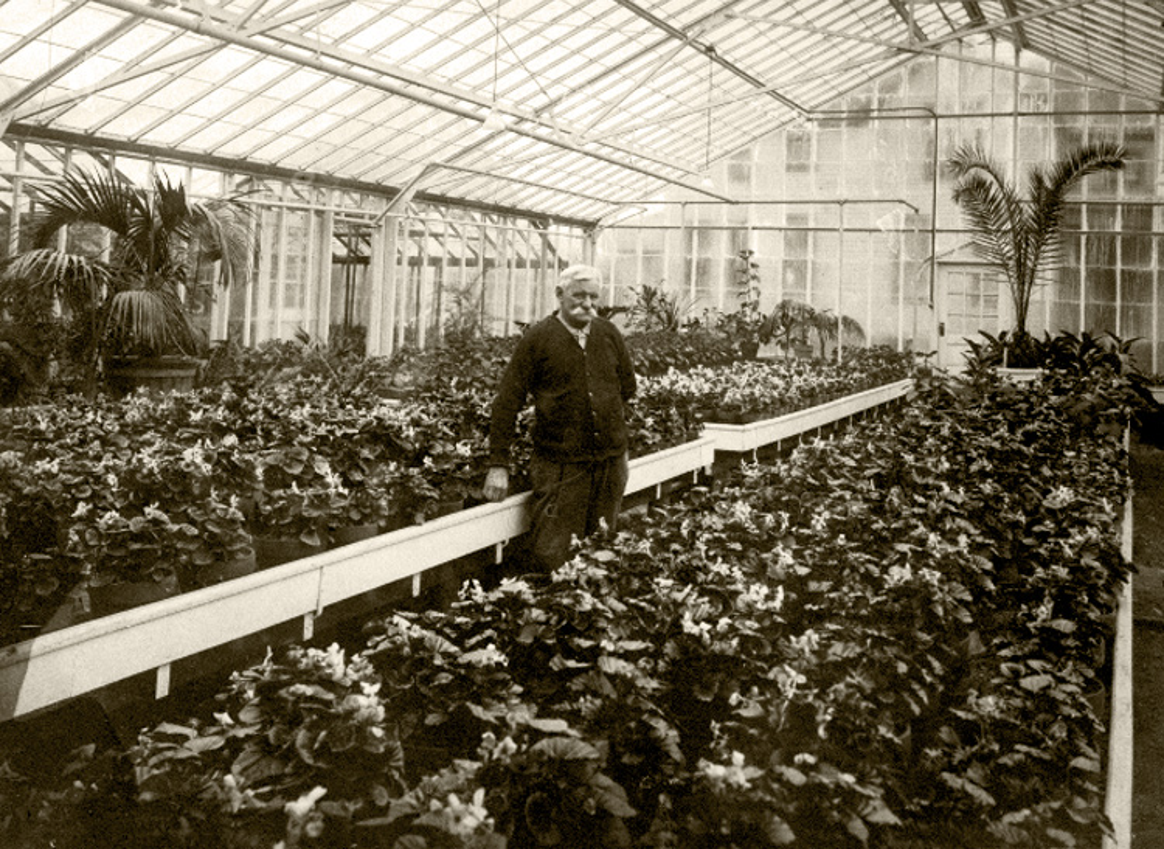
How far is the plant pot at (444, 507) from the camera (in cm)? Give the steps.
Edge pixels: (427, 514), (465, 503)
Physical size ~ 15.2 cm
Apparent size = sqrt((465 - 427)**2 + (514 - 503)**2) = 40 px
Focal length ~ 1070 px
Depth = focal length * physical size / apparent size = 1070 * 15.2 / 40 = 406.6 cm
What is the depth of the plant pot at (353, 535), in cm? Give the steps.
Edge pixels: (333, 538), (379, 528)
Physical size ~ 16.2 cm
Apparent size = sqrt((379 - 333)**2 + (538 - 528)**2) = 47 px
Depth = focal length * physical size / apparent size = 1070 * 16.2 / 47 = 368.8 cm
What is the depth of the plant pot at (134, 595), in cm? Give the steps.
Edge pixels: (90, 601), (179, 587)
Physical size ~ 24.5 cm
Apparent size = sqrt((179 - 90)**2 + (601 - 587)**2) = 90 px
Depth = focal length * physical size / apparent size = 1070 * 24.5 / 90 = 291.3 cm
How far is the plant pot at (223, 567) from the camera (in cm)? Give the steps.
Edge pixels: (195, 581), (257, 559)
Physical size ~ 19.3 cm
Apparent size = sqrt((257 - 195)**2 + (581 - 559)**2) = 66 px
Depth = focal length * physical size / apparent size = 1070 * 19.3 / 66 = 312.9 cm
